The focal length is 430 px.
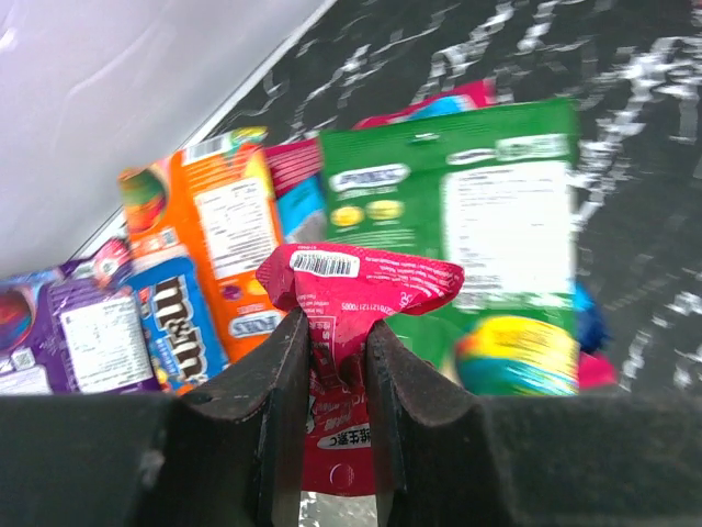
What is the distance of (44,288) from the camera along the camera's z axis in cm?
29.8

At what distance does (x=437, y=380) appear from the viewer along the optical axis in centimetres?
8.7

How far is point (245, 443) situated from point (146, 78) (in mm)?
318

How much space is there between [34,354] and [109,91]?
184 mm

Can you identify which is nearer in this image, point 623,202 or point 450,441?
point 450,441

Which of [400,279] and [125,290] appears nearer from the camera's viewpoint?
[400,279]

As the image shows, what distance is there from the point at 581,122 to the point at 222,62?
0.302 meters

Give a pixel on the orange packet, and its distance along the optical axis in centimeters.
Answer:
[219, 231], 29.0 centimeters

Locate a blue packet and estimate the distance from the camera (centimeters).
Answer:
[182, 317], 28.7 centimeters

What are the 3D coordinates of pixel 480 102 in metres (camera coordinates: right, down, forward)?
(0.101, -0.120, 0.315)

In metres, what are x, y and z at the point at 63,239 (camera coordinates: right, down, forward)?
(-0.230, -0.022, 0.349)

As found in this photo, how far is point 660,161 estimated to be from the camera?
13.83 inches

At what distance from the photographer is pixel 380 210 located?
23.2cm

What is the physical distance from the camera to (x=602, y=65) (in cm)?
36.3

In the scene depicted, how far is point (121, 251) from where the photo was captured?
310 mm

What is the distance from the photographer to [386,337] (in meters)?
0.116

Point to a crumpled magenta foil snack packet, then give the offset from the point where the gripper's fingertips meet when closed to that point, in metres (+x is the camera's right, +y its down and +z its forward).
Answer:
(362,281), offset (0.008, -0.014, -0.013)

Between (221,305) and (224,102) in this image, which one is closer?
(221,305)

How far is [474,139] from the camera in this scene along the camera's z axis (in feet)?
0.731

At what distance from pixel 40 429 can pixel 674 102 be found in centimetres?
47.0
